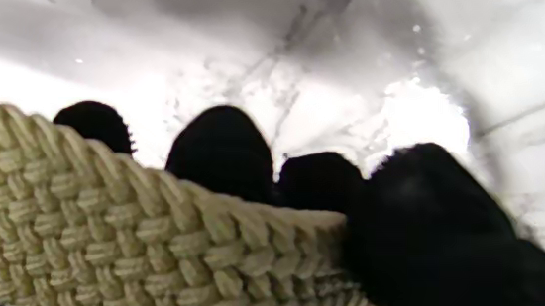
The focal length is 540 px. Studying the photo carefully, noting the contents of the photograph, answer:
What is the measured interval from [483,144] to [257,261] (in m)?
0.158

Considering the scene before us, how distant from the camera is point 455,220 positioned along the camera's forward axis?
0.076 m

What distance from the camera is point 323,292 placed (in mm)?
90

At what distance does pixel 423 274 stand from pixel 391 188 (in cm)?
1.5

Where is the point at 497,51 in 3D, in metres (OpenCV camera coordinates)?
(0.057, -0.025, 0.167)

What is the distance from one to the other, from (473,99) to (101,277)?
0.471 feet

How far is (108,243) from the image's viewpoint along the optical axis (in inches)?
3.11

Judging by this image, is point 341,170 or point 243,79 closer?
point 341,170

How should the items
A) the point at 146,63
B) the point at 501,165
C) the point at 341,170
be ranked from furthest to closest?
the point at 501,165 → the point at 146,63 → the point at 341,170

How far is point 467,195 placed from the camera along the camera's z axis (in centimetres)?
8.0

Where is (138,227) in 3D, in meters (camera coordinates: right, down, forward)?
(-0.020, 0.011, 0.079)

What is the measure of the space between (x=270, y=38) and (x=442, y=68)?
53 mm

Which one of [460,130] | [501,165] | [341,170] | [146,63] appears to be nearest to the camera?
[341,170]

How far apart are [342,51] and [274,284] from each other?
0.290ft

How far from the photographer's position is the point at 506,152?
230 millimetres

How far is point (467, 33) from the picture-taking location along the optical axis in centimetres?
15.7

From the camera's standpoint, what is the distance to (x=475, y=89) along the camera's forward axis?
185mm

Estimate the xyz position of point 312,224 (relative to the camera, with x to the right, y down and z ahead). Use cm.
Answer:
(0.6, 1.2, 8.9)

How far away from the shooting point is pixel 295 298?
0.087m

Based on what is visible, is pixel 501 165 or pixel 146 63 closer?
pixel 146 63

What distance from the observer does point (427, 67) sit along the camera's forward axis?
170mm

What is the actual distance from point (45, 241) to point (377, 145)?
0.154 m
